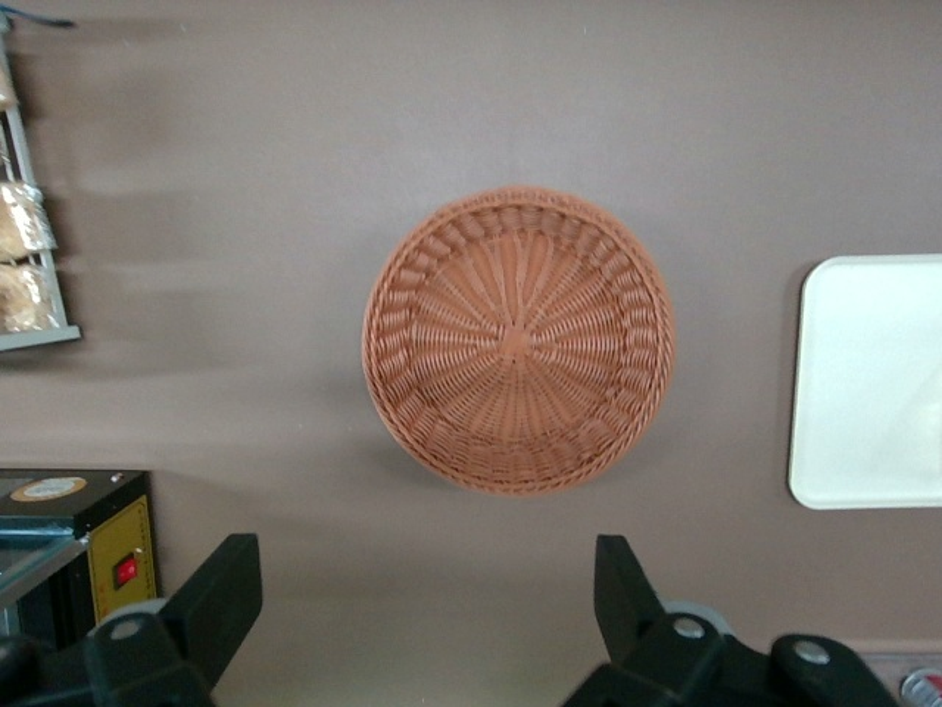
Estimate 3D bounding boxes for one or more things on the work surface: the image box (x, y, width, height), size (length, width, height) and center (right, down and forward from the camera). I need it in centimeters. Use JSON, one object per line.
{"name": "round wicker basket", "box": [364, 187, 310, 308], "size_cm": [28.4, 28.4, 5.7], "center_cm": [4.6, -1.0, 56.5]}

